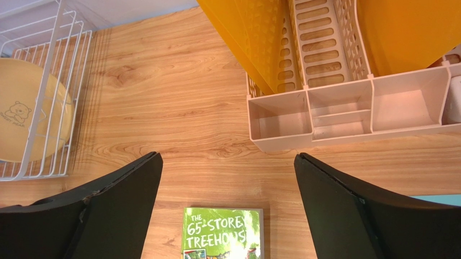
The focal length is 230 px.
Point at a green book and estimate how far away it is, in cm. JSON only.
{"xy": [223, 233], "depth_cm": 35.5}
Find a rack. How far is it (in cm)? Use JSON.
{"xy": [27, 42], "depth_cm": 67.2}
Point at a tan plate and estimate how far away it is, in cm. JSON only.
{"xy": [21, 73], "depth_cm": 48.4}
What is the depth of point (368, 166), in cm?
34.4
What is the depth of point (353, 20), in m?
0.33
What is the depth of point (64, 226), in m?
0.06
